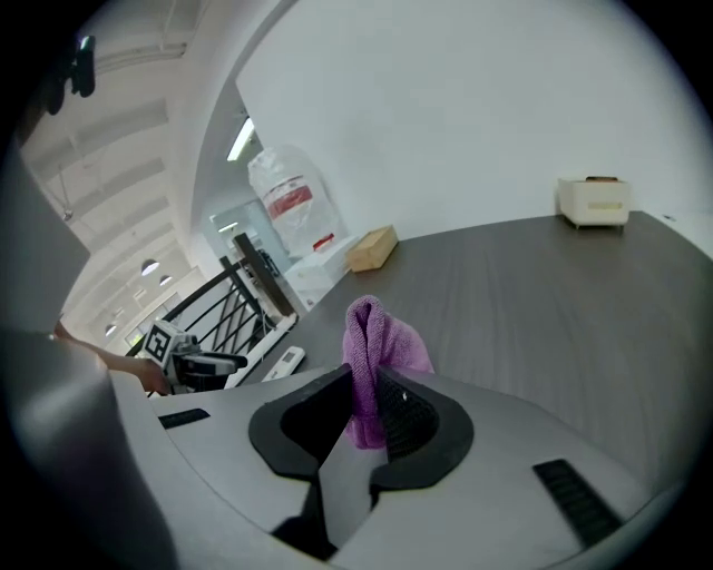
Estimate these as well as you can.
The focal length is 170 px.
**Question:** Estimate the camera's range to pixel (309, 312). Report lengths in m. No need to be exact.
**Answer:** 0.50 m.

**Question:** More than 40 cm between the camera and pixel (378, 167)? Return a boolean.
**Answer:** True

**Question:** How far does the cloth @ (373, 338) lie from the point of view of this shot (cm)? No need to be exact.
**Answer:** 10 cm.

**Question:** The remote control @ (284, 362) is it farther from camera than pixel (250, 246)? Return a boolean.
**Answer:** False

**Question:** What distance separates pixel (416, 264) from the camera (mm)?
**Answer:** 480 mm.

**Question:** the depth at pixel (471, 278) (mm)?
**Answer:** 320 mm.

